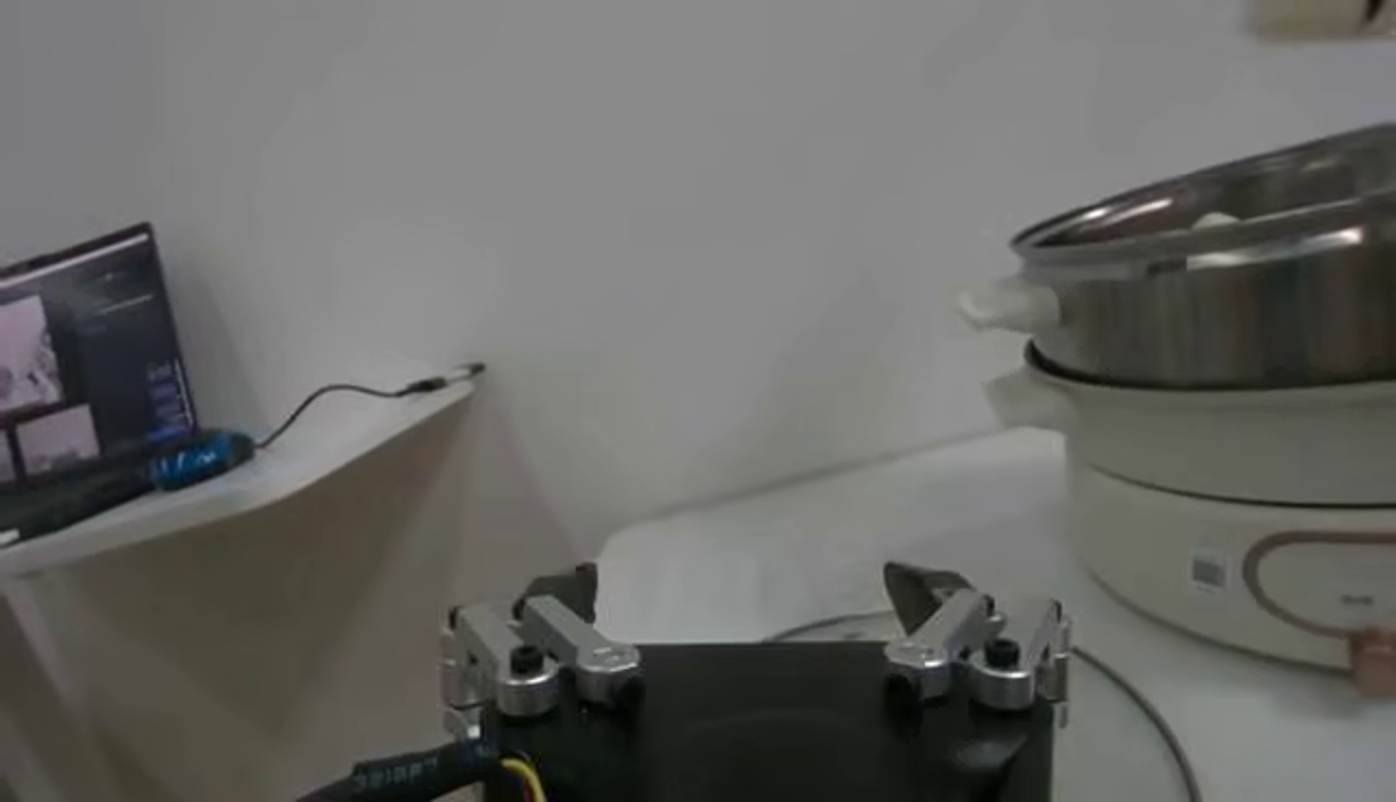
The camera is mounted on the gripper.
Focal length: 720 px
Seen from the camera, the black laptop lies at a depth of 30.8 inches.
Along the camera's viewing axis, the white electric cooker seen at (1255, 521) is 12.9 inches out.
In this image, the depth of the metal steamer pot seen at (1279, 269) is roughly 11.4 inches.
